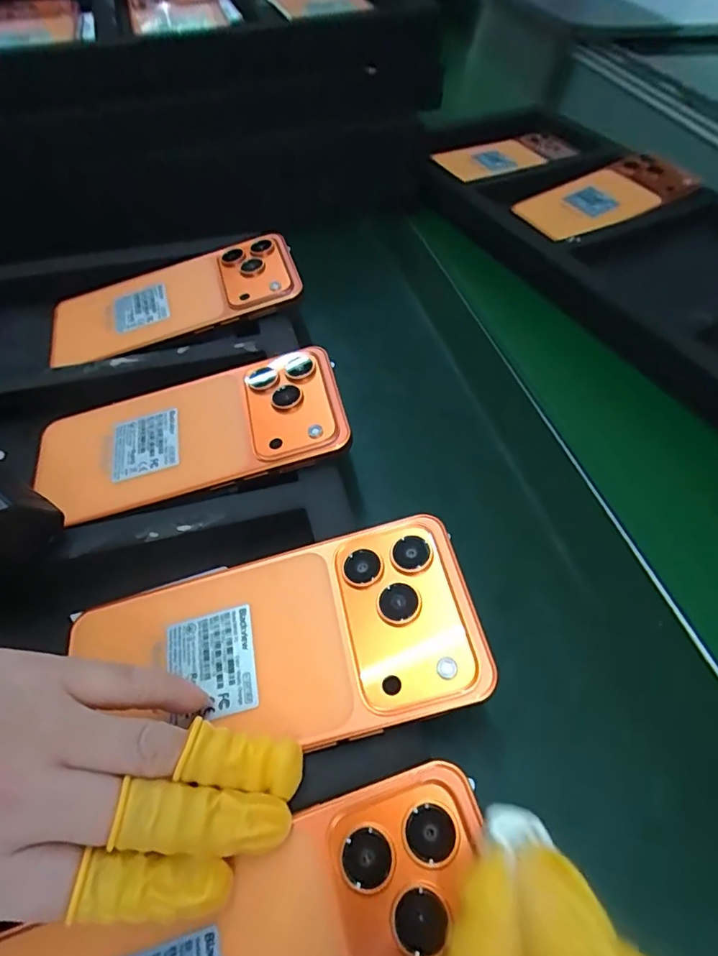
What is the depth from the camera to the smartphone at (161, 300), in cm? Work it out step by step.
Opposite edges: (51, 342), (294, 262)
True span across the view ≈ 16.5 cm
Apparent span = √((294 - 51)² + (342 - 262)²) = 256 px
Focal length ≈ 510 px
Distance = focal length × true span / apparent span = 510 × 16.5 / 256 = 32.9 cm
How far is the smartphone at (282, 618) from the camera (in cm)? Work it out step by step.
Opposite edges: (69, 653), (454, 548)
True span across the view ≈ 15.5 cm
Apparent span = √((454 - 69)² + (653 - 548)²) = 399 px
Distance = focal length × true span / apparent span = 510 × 15.5 / 399 = 19.8 cm
